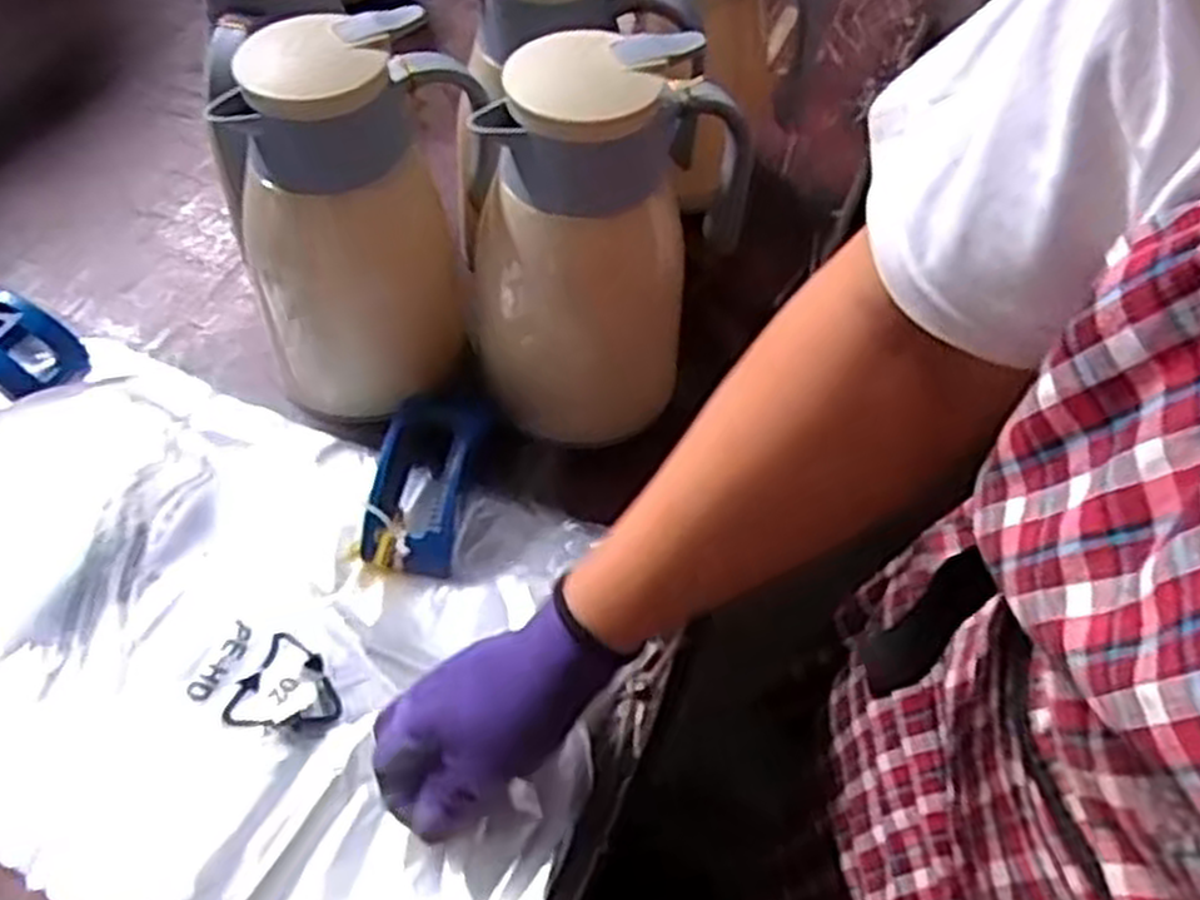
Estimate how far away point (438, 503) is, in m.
0.635
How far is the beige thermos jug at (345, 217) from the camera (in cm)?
64.9
